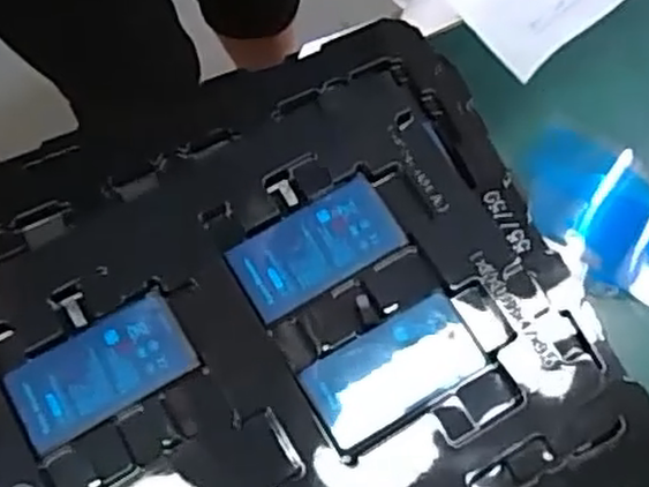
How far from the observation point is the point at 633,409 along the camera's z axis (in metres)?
0.41

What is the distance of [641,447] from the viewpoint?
40.3 cm

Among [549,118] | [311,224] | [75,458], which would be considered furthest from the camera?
[549,118]

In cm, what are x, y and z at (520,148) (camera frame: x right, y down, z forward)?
(11.3, -5.5, 48.0)

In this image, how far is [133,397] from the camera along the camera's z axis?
392 mm

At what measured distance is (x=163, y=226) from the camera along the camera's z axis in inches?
17.02

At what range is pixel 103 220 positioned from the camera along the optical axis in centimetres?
43.6

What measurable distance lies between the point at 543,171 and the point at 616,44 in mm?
112

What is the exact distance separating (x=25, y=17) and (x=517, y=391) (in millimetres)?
488

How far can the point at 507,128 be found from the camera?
488mm

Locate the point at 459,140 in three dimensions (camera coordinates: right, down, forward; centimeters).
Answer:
(7.3, -5.6, 45.2)

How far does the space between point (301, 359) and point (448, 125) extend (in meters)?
0.16

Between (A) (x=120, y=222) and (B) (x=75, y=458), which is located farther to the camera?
(A) (x=120, y=222)

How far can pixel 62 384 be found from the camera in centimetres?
39.0

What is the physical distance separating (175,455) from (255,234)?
0.12 metres

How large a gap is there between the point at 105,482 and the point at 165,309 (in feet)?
0.28

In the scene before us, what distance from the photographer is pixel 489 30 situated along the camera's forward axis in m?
0.42

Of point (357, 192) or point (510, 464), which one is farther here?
point (357, 192)

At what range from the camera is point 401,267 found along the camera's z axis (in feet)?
1.37

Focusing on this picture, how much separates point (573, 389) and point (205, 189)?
0.21 metres

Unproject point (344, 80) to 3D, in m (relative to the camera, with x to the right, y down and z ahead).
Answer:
(0.010, -0.090, 0.454)

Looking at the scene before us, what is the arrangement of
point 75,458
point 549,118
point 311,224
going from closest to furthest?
1. point 75,458
2. point 311,224
3. point 549,118

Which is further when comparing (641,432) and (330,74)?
(330,74)
